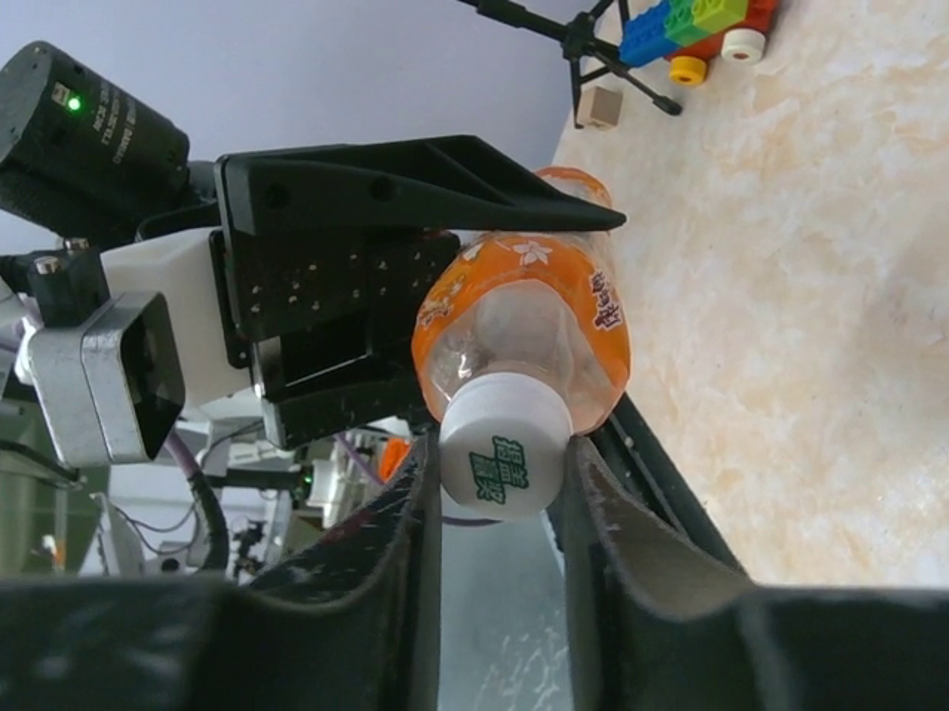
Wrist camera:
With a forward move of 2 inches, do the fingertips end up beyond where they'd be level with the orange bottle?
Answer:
yep
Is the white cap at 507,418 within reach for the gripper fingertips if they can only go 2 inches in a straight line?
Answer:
yep
